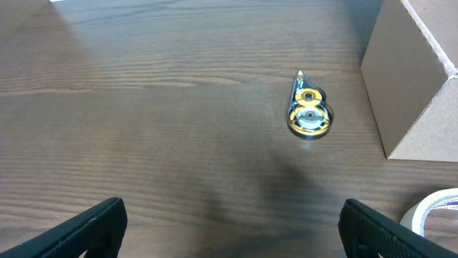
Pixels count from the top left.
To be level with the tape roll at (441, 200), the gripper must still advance 58 mm.
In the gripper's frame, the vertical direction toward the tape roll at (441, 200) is down.
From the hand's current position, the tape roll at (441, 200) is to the right.
